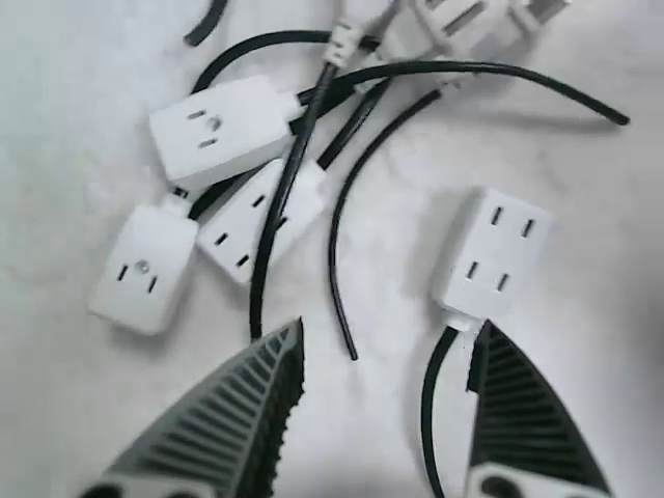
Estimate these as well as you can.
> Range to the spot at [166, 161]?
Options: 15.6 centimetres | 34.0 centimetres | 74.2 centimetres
15.6 centimetres
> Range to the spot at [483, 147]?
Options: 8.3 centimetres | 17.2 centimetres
17.2 centimetres
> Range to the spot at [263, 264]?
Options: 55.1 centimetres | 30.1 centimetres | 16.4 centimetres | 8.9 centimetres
16.4 centimetres
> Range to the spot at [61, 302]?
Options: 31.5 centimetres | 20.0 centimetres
20.0 centimetres
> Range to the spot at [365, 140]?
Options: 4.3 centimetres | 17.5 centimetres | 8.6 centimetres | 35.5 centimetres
17.5 centimetres
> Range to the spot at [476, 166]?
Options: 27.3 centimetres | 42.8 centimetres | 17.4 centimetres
17.4 centimetres
